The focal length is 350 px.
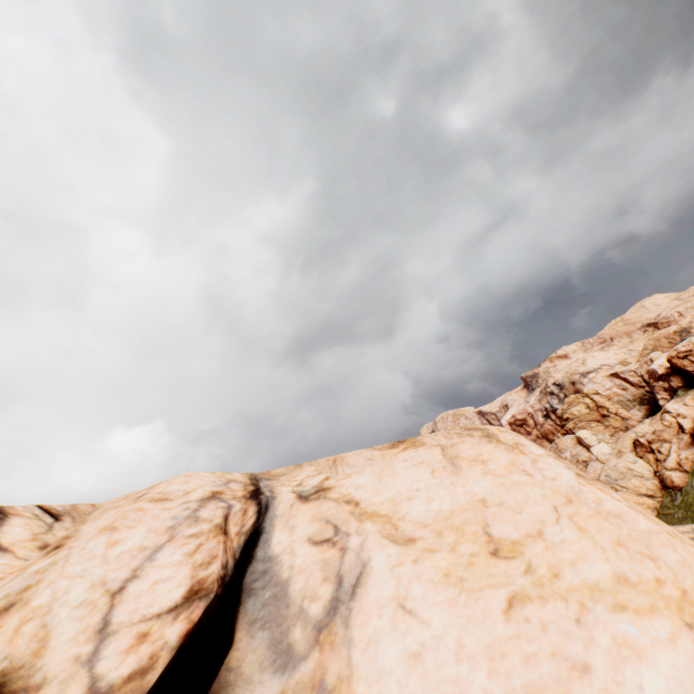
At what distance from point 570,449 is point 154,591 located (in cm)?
5010

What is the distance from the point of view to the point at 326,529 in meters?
5.95

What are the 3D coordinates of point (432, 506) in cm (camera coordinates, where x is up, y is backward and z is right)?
(-292, -632, 155)

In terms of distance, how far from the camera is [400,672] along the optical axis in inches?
163

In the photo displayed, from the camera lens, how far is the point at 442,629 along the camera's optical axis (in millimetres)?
4504

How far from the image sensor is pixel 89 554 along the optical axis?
4277 millimetres

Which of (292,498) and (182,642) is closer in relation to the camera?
(182,642)

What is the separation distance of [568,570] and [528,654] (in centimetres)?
147

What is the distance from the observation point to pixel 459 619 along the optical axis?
4602 millimetres

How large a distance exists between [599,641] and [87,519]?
7419 millimetres

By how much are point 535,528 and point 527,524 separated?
126mm

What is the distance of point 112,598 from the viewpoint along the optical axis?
4016 millimetres

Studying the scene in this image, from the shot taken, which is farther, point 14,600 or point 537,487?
point 537,487

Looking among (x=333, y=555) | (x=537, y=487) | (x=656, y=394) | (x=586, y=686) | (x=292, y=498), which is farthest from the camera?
(x=656, y=394)

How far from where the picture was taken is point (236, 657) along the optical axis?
438 centimetres

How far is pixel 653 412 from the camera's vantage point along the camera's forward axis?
131ft

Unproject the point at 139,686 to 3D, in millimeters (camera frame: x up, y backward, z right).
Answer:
(-3239, -3307, -1979)

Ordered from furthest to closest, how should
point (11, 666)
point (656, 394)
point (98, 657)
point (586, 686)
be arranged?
point (656, 394), point (586, 686), point (98, 657), point (11, 666)

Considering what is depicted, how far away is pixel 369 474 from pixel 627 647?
4.38 metres

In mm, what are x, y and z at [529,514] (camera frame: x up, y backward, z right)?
(-2970, -6152, 3240)

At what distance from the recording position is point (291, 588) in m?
5.11

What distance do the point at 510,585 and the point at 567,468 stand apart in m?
3.73

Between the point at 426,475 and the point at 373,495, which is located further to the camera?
the point at 426,475
